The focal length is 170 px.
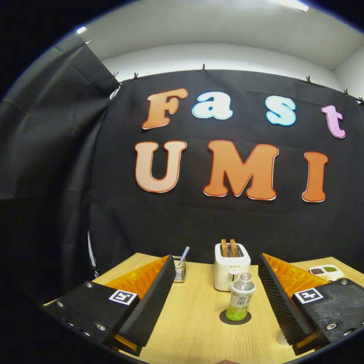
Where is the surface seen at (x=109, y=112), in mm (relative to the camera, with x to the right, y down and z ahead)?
(-553, -570, 1020)

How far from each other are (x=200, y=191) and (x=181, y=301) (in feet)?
1.81

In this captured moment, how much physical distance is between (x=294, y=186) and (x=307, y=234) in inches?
12.13

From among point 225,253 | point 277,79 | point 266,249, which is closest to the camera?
point 225,253

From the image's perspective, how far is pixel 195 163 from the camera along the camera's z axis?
2.646ft

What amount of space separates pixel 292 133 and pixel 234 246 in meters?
0.74

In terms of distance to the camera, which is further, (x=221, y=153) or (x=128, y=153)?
(x=128, y=153)

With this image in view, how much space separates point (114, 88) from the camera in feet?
3.41

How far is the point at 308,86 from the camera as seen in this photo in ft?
2.46

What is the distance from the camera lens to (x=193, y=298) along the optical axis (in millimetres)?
396

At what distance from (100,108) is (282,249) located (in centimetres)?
148.8

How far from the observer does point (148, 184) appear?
86.3cm

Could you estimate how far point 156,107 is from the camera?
941mm

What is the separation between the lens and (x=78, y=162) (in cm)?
85.0

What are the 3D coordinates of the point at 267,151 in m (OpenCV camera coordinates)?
(0.413, -0.176, 0.725)

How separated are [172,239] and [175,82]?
1.14m

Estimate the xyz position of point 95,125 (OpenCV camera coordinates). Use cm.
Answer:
(-60.1, -42.7, 94.9)

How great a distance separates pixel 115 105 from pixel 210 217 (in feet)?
3.55

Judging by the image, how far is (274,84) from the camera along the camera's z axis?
2.642 feet

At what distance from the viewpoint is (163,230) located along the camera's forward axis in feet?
2.68

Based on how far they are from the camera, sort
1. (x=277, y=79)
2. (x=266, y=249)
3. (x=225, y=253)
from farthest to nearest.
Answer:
(x=277, y=79)
(x=266, y=249)
(x=225, y=253)
